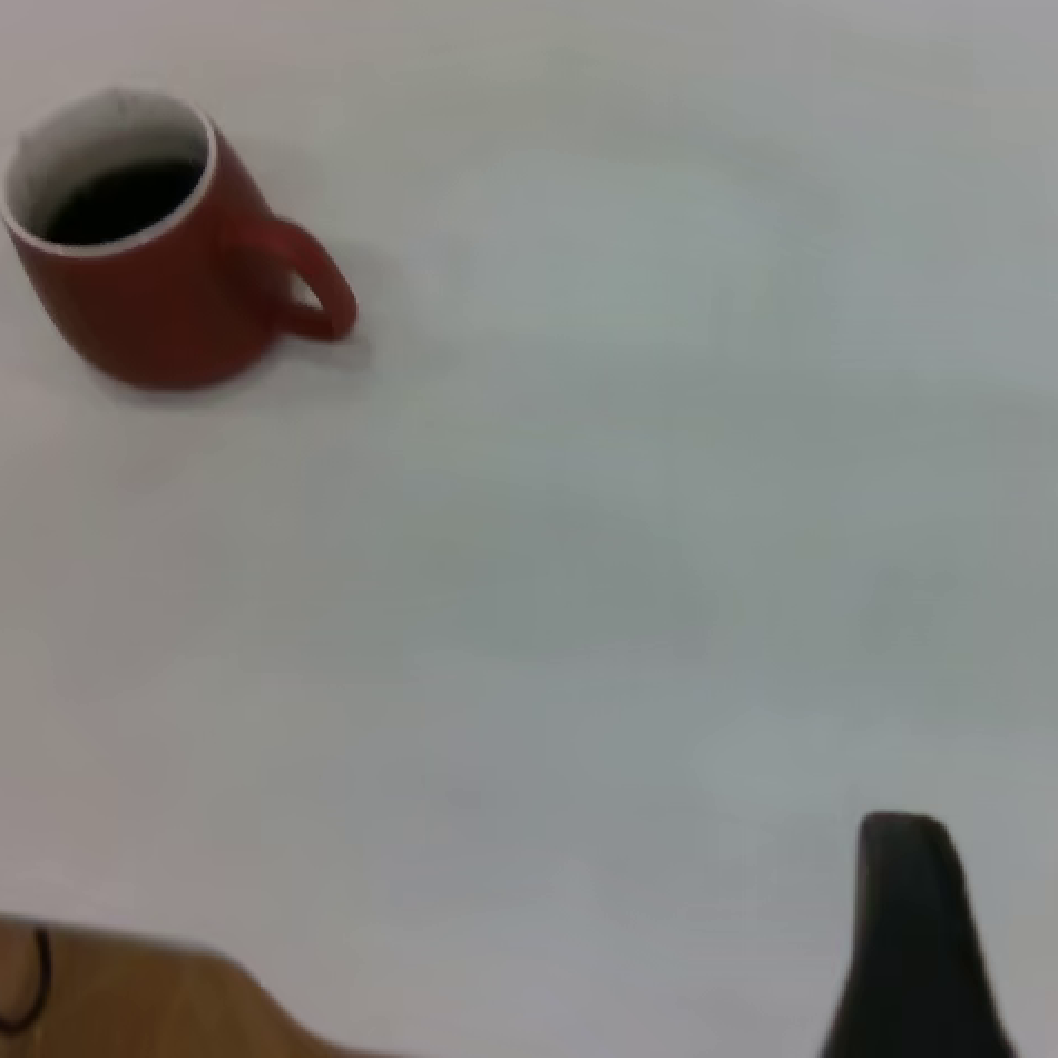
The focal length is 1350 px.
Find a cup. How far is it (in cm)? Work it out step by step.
Pixel: (161, 261)
Edge pixels: (53, 321), (255, 187)
Size in the image = √((255 - 53)² + (321 - 187)²) = 242 px
True size ≈ 9.8 cm
Depth = focal length · true size / size in the image = 1350 · 9.8 / 242 = 54.7 cm
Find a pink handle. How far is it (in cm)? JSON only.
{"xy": [279, 239], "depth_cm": 51.9}
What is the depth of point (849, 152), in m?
0.633
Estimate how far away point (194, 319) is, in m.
0.536
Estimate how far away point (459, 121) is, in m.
0.641
